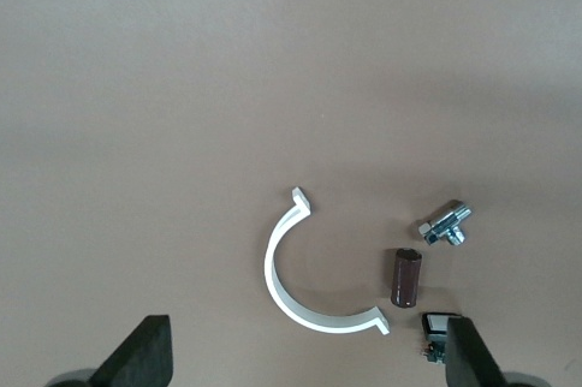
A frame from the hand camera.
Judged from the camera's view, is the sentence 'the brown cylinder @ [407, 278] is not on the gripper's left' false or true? true
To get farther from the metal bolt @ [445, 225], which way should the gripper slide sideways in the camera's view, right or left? left
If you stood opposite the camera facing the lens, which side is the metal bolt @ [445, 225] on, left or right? left
